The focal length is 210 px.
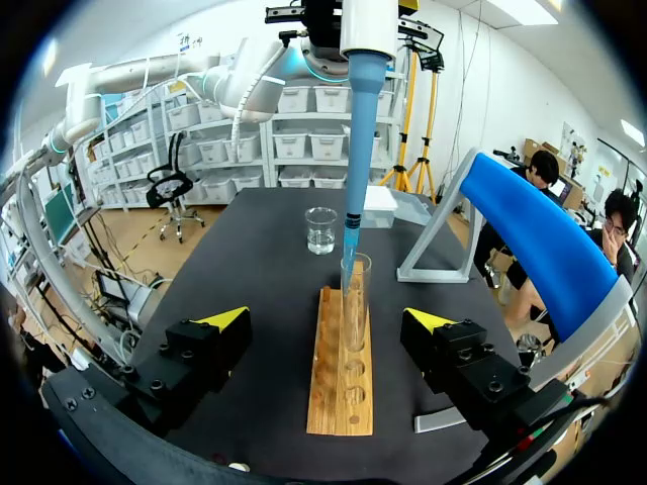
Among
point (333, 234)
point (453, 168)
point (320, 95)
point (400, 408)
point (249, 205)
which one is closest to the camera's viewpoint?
point (400, 408)

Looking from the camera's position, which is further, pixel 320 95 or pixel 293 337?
pixel 320 95

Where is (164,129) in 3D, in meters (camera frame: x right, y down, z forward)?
(-1.731, -1.122, 1.556)

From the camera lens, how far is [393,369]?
0.833 feet

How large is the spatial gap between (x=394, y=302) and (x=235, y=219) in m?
0.468

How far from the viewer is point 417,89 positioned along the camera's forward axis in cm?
170.1

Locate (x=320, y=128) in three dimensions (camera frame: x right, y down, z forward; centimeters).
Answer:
(-6.5, -105.1, 191.9)

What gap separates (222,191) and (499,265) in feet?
9.194

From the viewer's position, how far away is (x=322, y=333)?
294 millimetres

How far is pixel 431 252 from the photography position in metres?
0.470

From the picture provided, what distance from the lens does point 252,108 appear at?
11.93 inches

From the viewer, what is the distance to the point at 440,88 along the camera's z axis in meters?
1.675

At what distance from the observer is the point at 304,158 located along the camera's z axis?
180.2cm

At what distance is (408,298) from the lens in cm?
36.1

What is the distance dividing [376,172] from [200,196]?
6.272 feet

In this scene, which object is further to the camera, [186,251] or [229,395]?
[186,251]

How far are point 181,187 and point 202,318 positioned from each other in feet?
5.601

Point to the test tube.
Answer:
(354, 304)
